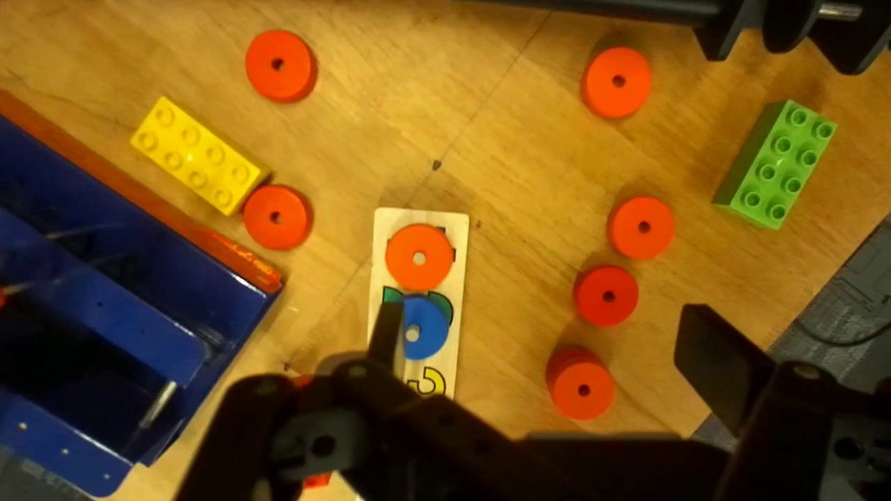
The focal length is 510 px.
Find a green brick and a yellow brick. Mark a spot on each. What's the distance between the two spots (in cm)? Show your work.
Green brick: pixel (777, 165), depth ~ 27.6 cm
Yellow brick: pixel (198, 154), depth ~ 27.0 cm
Offset across the image ~ 30.9 cm
Depth offset = 27.6 - 27.0 = 0.6 cm
Total distance = sqrt(offset across the image**2 + depth offset**2) = sqrt(30.9**2 + 0.6**2) = 30.9 cm
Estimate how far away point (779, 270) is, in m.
0.304
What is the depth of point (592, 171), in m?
0.294
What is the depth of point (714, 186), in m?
0.296
